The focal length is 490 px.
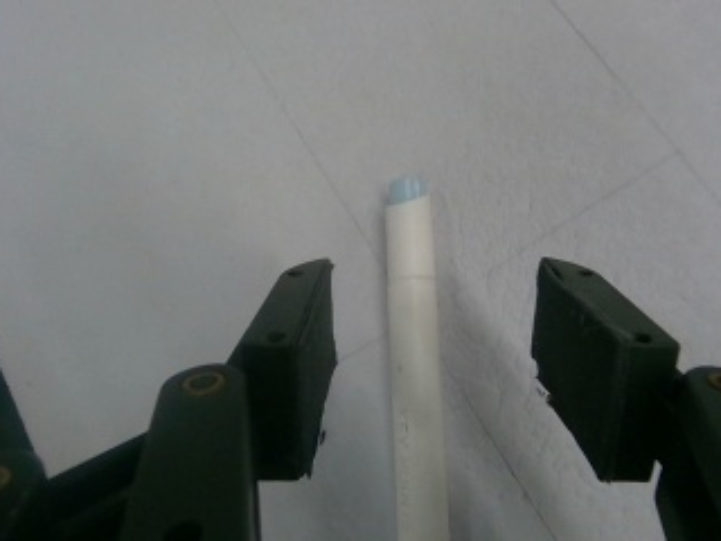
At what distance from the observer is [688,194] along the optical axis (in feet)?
0.446

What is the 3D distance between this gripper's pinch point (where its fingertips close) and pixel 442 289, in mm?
27

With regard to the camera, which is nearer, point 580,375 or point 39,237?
point 580,375

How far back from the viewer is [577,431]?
8.1 centimetres

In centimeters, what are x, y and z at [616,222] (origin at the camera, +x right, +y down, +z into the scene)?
(7.4, -1.4, 13.6)

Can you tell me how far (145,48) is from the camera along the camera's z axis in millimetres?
163

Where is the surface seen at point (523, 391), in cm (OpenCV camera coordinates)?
(4.4, 3.3, 13.0)

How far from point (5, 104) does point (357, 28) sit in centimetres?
11.5

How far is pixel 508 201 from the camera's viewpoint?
0.141 meters

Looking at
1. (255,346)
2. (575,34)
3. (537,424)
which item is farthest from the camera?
(575,34)

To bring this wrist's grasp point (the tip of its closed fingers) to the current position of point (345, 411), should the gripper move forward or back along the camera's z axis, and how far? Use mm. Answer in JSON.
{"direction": "forward", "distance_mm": 22}

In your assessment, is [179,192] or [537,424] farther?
[179,192]

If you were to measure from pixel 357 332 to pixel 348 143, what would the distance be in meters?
0.057

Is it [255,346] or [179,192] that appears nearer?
[255,346]

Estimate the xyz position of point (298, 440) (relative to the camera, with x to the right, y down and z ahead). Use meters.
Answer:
(-0.009, 0.026, 0.075)

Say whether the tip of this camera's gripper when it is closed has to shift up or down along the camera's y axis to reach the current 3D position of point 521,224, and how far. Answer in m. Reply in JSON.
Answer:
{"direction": "up", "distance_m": 0.020}

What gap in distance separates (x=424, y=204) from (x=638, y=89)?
3.00 inches

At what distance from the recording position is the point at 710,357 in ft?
0.415

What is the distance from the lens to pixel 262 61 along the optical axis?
0.519ft

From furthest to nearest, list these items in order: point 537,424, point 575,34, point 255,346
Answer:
1. point 575,34
2. point 537,424
3. point 255,346

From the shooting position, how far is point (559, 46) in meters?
0.149

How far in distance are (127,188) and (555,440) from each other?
14.3 cm

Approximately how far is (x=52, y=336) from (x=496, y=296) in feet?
0.417

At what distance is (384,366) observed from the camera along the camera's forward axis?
5.31 inches

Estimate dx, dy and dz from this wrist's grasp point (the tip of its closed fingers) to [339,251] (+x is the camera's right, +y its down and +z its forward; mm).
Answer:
(-22, -12, 31)

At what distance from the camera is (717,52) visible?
0.144 metres
